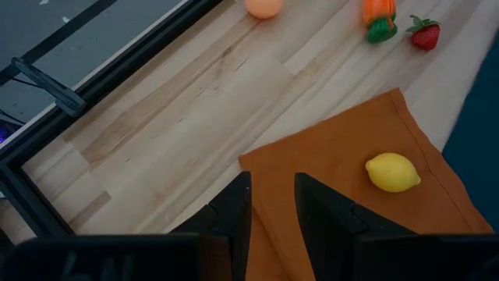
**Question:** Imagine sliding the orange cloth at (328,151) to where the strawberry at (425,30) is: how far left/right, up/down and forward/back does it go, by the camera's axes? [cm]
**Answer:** 13.6 centimetres right / 15.9 centimetres up / 2.3 centimetres forward

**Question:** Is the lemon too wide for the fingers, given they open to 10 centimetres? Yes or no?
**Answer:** no

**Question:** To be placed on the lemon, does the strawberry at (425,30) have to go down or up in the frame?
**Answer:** down

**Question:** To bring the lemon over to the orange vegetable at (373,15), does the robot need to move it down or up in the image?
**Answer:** up

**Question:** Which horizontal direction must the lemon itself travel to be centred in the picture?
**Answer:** left

